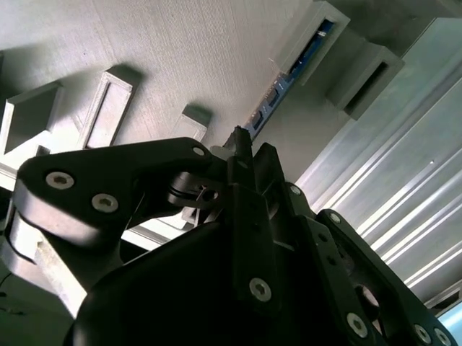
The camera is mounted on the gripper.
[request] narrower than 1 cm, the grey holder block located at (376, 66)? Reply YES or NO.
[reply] NO
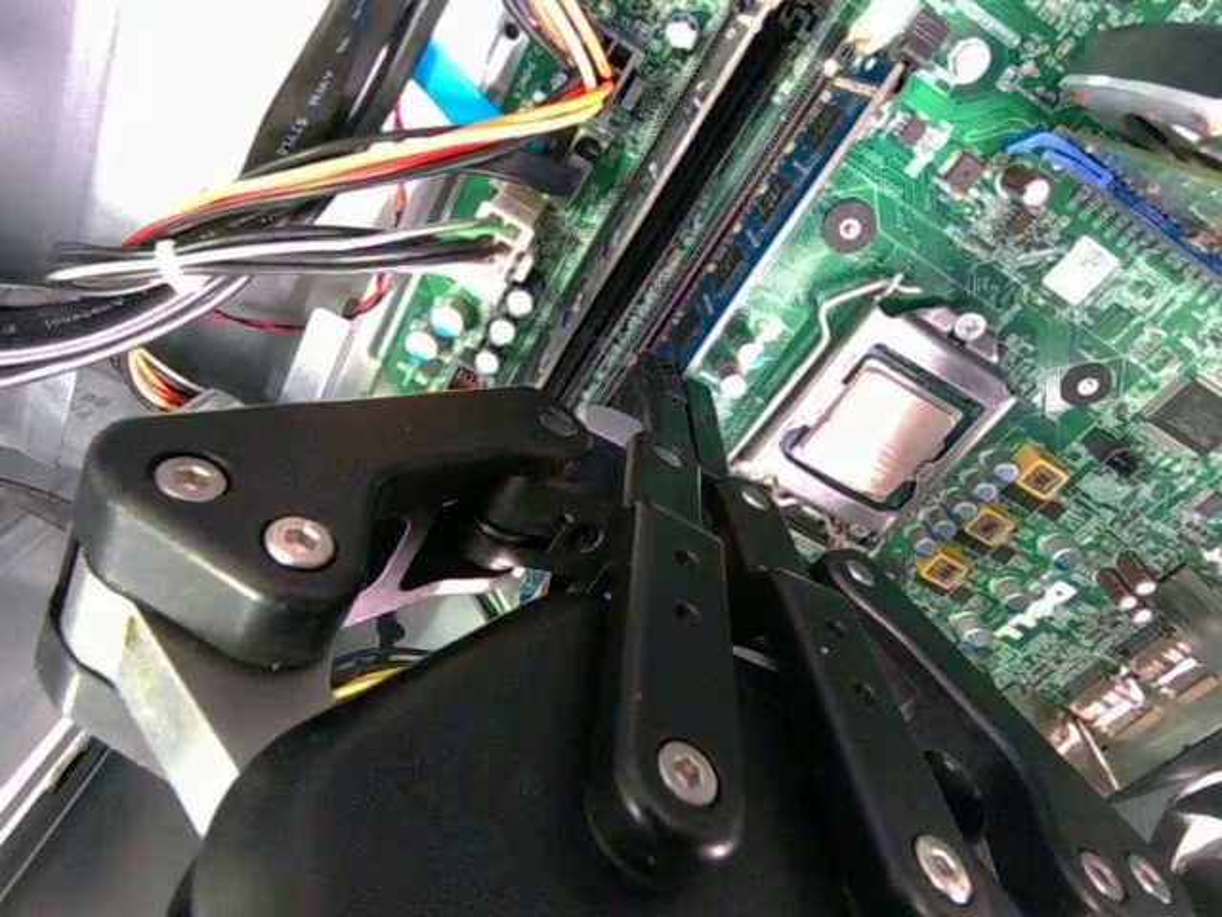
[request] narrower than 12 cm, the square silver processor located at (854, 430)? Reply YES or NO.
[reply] YES
